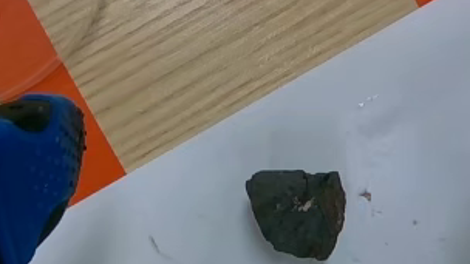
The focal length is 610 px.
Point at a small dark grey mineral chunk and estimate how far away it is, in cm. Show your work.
Position in the image: (297, 206)
Opposite edges: (254, 212), (344, 216)
Size in the image = √((344 − 254)² + (216 − 212)²) = 90 px
Physical size ≈ 2.4 cm
Depth = focal length × physical size ÷ size in the image = 610 × 2.4 ÷ 90 = 16.3 cm
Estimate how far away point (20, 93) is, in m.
0.163
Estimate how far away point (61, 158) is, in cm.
10.2
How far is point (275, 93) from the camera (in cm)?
16.9
